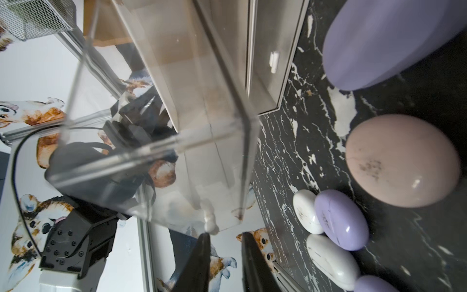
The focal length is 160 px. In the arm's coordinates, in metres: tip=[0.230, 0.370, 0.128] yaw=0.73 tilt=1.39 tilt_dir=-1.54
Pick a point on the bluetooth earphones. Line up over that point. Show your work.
Bluetooth earphones: pixel (402, 161)
Where the gripper would land: (375, 193)
Offset right in the picture: about -0.015 m (measured parallel to the ground, though from here the point appears right of the landing spot)
Offset up in the picture: about 0.023 m
Picture right, in the arm's axes = (cos(yaw), sin(yaw)) = (cos(0.73), sin(0.73)) = (0.745, 0.667)
Picture up, in the arm's axes = (-sin(yaw), cos(yaw)) = (-0.667, 0.745)
Move = offset right * picture right + offset up * picture up = -0.015 * (0.745, 0.667) + 0.023 * (-0.667, 0.745) = (-0.027, 0.007) m
New position = tip + move = (0.230, 0.370) + (-0.027, 0.007) = (0.203, 0.377) m
Distance to move = sqrt((-0.027)^2 + 0.007^2) = 0.028 m
Lined up before moving (within 0.02 m)? 0.028 >= 0.02, so no
